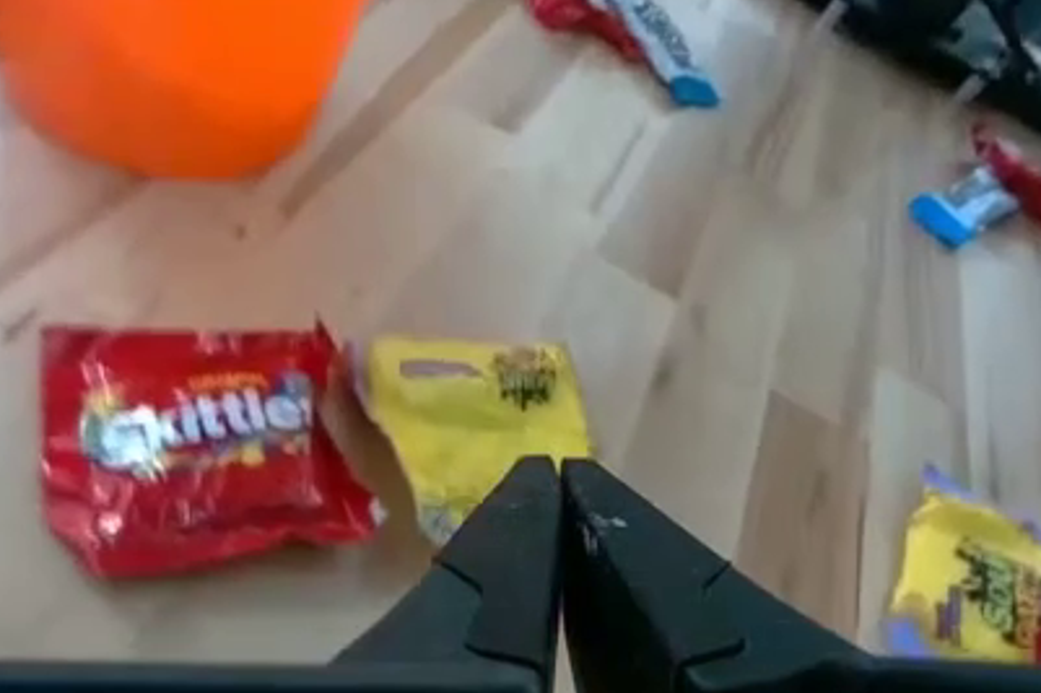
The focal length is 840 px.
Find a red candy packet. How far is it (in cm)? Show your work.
Pixel: (198, 476)
Opposite edges: (42, 453), (335, 450)
Size in pixels = √((335 - 42)² + (453 - 450)²) = 293 px
Physical size ≈ 7.0 cm
Distance = focal length × physical size / size in pixels = 840 × 7.0 / 293 = 20.1 cm
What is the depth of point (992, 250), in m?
0.450
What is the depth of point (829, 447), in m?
0.307
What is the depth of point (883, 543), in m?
0.286
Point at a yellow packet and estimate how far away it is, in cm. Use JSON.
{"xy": [473, 401], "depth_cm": 24.9}
